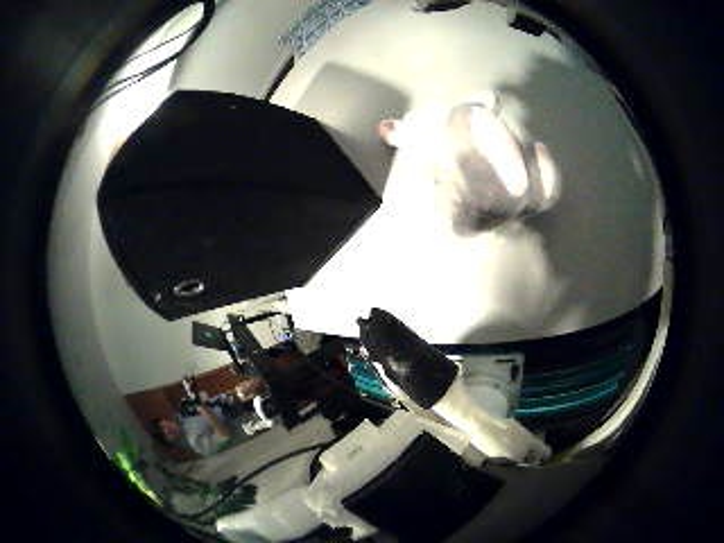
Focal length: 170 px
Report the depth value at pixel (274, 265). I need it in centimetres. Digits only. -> 22.1
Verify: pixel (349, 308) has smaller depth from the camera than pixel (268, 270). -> No
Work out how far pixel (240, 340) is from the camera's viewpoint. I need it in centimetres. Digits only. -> 90.1
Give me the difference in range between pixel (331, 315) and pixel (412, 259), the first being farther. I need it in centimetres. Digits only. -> 12.9
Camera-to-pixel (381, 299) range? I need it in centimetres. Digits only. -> 24.8
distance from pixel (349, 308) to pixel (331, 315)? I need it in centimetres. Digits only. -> 6.0
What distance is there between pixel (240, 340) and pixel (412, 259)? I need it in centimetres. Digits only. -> 117.7
